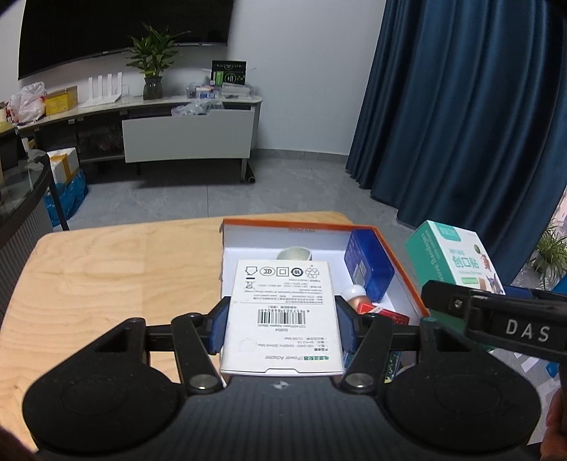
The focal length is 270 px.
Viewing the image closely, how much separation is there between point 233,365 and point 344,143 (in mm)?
1838

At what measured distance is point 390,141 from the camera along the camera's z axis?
1267 millimetres

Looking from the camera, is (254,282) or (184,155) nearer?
(254,282)

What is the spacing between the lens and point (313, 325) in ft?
0.413

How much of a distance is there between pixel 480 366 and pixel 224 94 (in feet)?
4.566

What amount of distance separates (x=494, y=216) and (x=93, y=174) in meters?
2.020

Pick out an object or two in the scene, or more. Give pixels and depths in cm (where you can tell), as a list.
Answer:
- white power adapter box [282,312]: 13.1 cm
- blue case [369,270]: 29.9 cm
- light wooden table [106,273]: 29.2 cm
- orange-rimmed white storage box [329,260]
- TV cabinet [177,131]: 101.0 cm
- small bottle [354,294]: 28.6 cm

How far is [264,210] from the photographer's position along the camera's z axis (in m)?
1.190

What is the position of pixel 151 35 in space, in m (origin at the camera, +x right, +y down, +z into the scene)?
(-0.627, -1.000, 0.859)

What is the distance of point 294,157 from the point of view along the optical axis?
67.71 inches

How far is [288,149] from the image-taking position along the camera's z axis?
5.518 ft

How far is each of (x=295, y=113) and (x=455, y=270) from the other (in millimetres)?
1611

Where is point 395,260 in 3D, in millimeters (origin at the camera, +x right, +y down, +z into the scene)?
(152, 23, 331)

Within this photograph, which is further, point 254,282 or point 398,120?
point 398,120

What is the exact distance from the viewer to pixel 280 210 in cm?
120.8

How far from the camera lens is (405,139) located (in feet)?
3.920

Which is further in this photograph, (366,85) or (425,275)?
(366,85)

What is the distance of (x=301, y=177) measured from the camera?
1.534m
